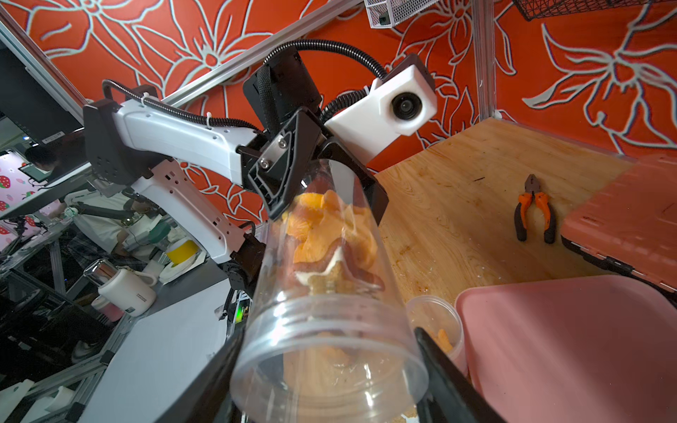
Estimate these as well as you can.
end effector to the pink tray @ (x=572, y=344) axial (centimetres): 12
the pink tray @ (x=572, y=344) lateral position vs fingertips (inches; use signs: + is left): -11
